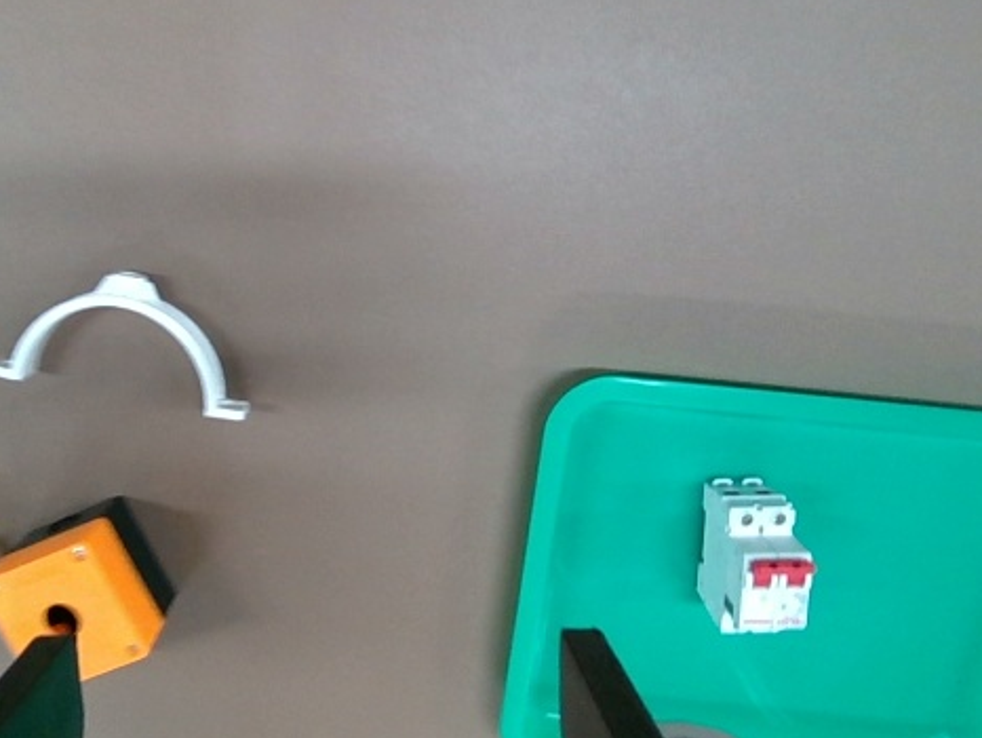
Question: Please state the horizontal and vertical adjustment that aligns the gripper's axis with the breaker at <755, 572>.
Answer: right by 8.4 inches, then down by 3.4 inches

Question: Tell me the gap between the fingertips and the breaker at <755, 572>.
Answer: roughly 13.4 inches

